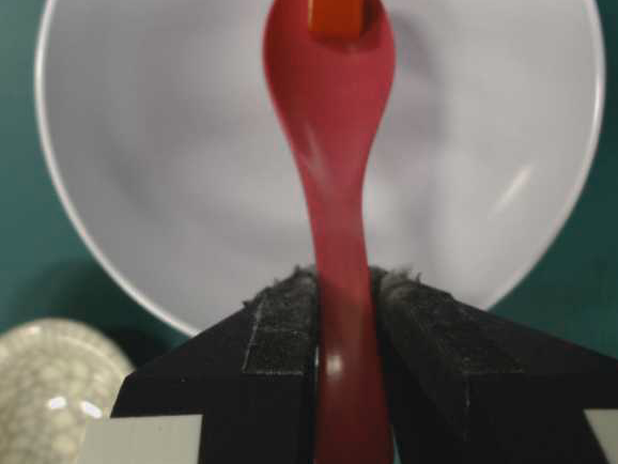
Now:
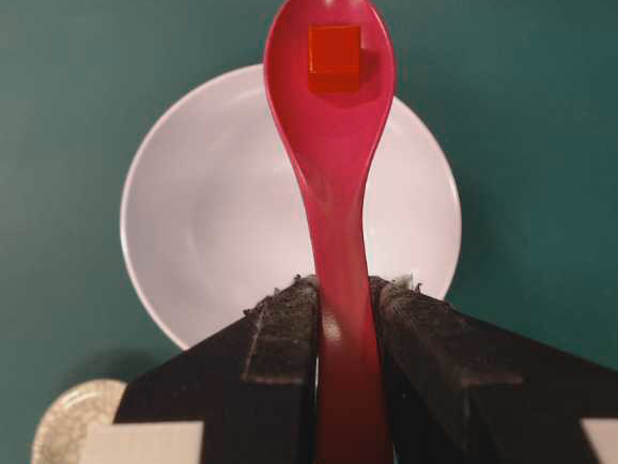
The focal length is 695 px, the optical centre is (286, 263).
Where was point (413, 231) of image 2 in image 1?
[510, 97]
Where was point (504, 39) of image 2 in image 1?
out of view
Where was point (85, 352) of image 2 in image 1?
[33, 266]
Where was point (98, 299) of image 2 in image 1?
[45, 192]
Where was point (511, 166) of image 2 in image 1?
out of view
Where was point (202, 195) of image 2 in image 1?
[179, 37]
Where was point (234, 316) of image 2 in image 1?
[233, 228]
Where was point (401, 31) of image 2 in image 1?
out of view
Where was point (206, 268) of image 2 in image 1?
[191, 153]
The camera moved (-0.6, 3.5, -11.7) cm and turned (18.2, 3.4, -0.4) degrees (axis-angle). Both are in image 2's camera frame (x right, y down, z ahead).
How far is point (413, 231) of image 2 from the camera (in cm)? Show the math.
Match in image 1: (510, 97)
Lens distortion: small
With the camera's turn undone = (510, 97) rotated by (-18.2, -3.4, 0.4) degrees = (461, 323)
Shift in y = 323 - 231 = 92 px
Pixels from centre = 323 - 263 = 60 px
Depth = (focal length * move down - pixels from centre * move ahead) / shift = (695 * 3.5 - 60 * (-11.7)) / 92 = (2432.5 - (-702)) / 92 = 3134.5 / 92 = 34.1 cm
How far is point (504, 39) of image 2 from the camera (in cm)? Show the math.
Match in image 1: out of view, so can't triangulate
Depth: about 40.5 cm
